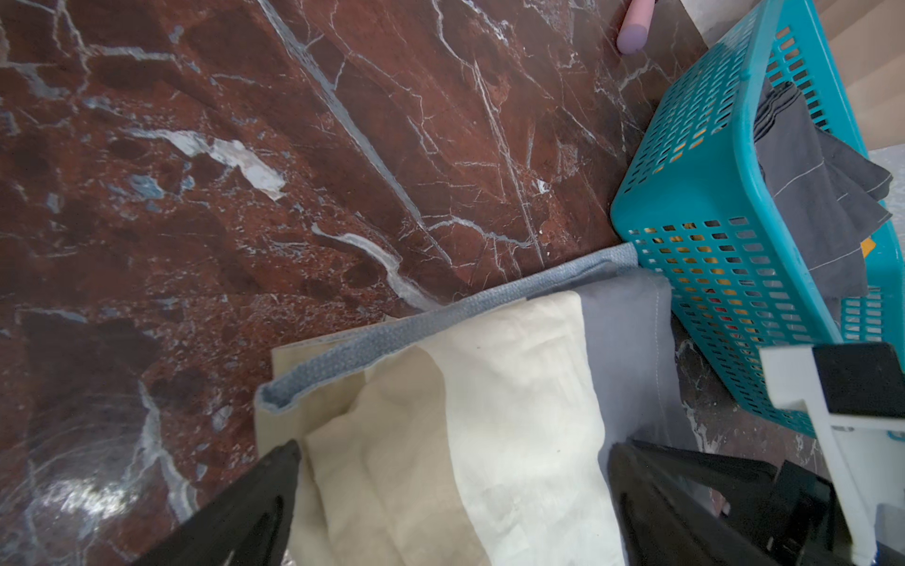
Robot self-check: advance 0.06 m in gripper direction; still short of the teal basket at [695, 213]? True or false? True.
Up or down, and how much, to bring the fingers in line with the teal basket in the wrist camera picture? No need to be exact. Up by 0.03 m.
Which side would I find the teal basket on relative to my fingers, left or right? Right.
